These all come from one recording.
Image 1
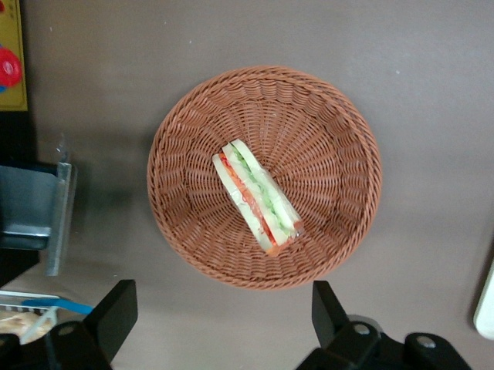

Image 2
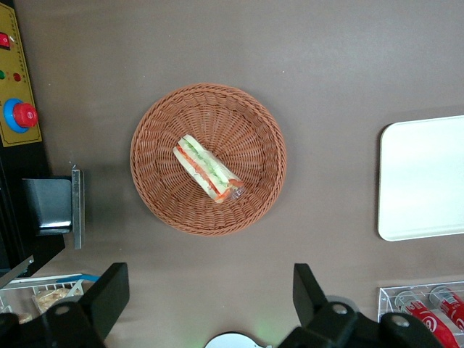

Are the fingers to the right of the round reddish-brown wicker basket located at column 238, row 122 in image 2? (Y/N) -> N.
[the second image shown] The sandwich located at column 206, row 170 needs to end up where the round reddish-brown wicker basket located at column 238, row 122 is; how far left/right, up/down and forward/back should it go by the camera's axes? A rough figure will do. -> Right: 56 millimeters, then up: 93 millimeters, then forward: 60 millimeters.
